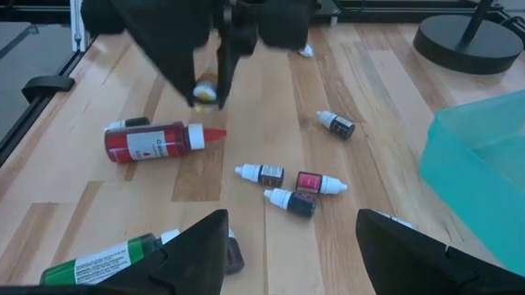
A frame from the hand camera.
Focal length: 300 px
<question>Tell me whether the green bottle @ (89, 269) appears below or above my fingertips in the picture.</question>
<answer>Below.</answer>
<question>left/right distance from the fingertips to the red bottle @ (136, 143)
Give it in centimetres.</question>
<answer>left 13.8</answer>
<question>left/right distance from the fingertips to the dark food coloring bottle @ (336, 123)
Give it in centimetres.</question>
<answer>right 7.1</answer>
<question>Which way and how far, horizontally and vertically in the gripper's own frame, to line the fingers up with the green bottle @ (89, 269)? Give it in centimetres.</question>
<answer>left 13.3 / down 8.3</answer>
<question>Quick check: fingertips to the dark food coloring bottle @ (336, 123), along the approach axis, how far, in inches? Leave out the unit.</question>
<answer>9.7</answer>
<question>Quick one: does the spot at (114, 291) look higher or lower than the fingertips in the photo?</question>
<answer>Lower.</answer>
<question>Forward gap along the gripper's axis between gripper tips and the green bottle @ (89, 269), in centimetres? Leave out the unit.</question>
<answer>7.4</answer>
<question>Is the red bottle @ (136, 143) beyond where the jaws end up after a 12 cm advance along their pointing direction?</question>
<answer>Yes.</answer>
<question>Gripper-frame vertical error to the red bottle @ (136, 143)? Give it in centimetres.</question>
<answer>down 2.6</answer>
